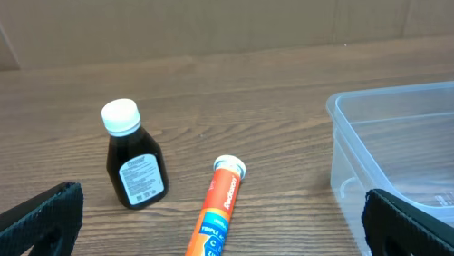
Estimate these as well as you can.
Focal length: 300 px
A guess about which side of the orange tube the dark bottle near (135, 162) is on turned out correct. Which side was guessed, right or left? Answer in JSON. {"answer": "left"}
Which way should the wrist shift in the image, right or left, to go from hovering above the orange tube to hovering above the white cap near (121, 116)? Answer in JSON. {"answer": "left"}
If you swept your eyes up from the bottom edge of the picture, which of the orange tube or the white cap near (121, 116) would you come to first? Answer in JSON. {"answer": "the orange tube"}
Would telling the robot to swing its gripper leftward in the camera frame send it away from it or toward it, with respect to the dark bottle near (135, 162)? Answer in JSON. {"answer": "toward it"}
